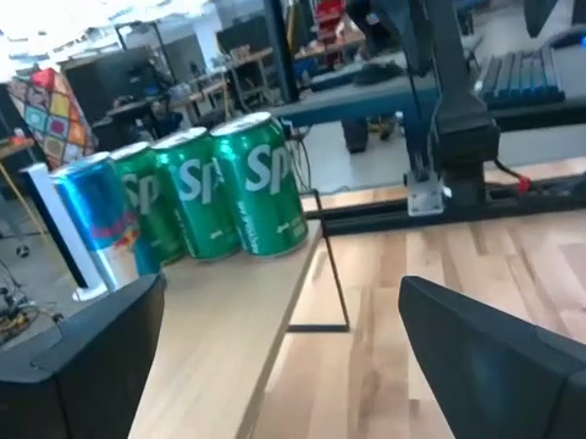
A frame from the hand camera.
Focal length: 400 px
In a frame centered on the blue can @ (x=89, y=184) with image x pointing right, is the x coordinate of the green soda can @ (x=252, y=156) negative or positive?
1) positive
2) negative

1

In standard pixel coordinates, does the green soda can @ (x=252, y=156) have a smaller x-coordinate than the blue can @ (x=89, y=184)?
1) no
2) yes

1

